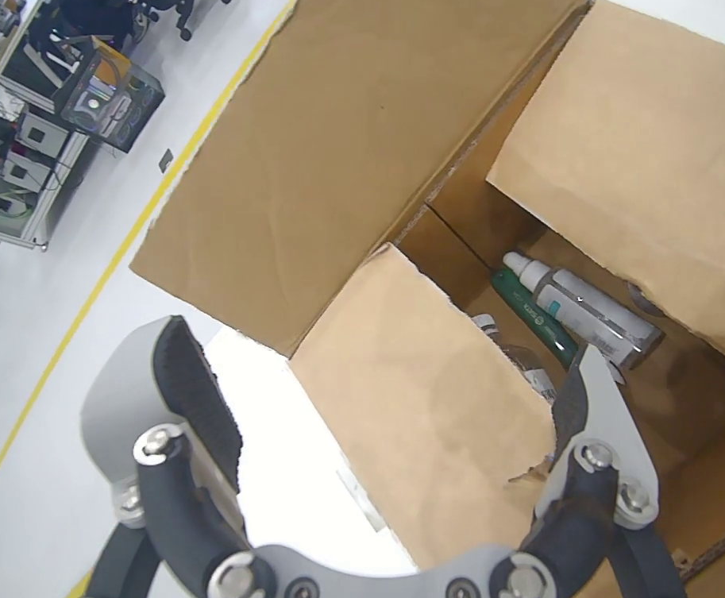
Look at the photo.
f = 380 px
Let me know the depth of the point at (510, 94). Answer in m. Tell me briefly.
Looking through the camera, the point at (510, 94) is about 0.238 metres away.

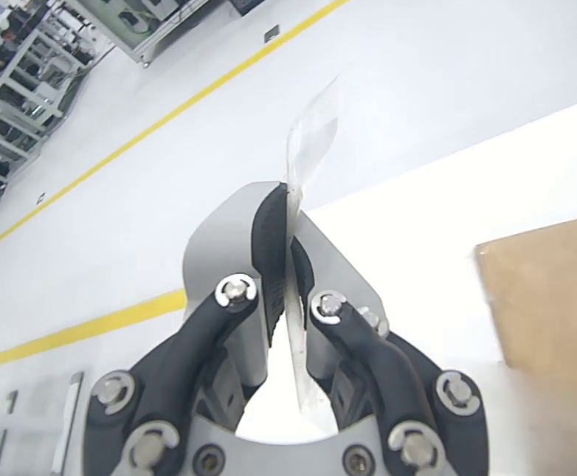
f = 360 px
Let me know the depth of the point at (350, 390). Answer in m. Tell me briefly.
Looking through the camera, the point at (350, 390) is about 0.083 metres away.

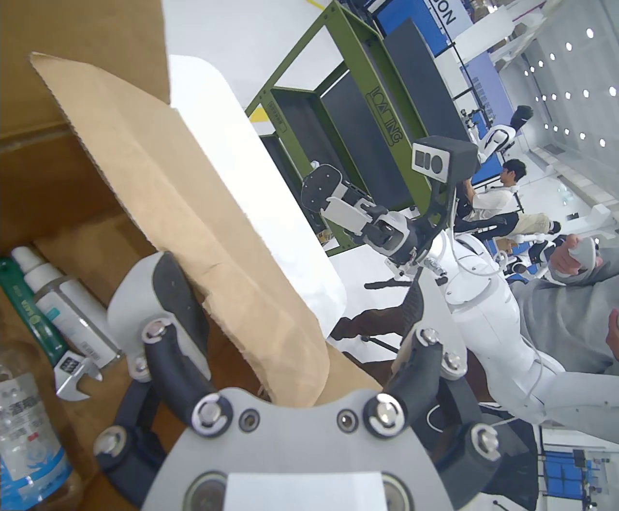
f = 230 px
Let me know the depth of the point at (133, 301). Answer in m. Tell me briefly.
Looking through the camera, the point at (133, 301) is about 0.080 metres away.

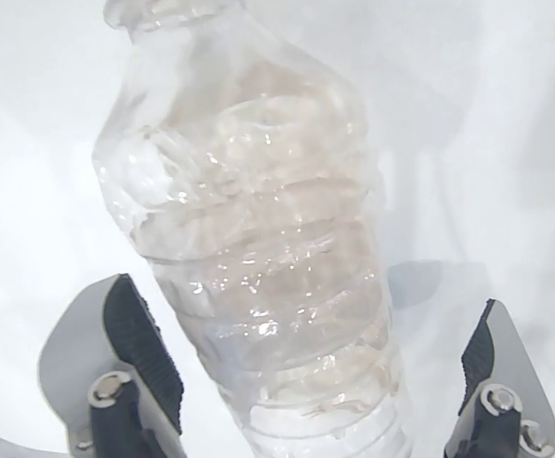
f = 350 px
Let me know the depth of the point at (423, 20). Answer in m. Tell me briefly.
Looking through the camera, the point at (423, 20) is about 0.100 metres away.

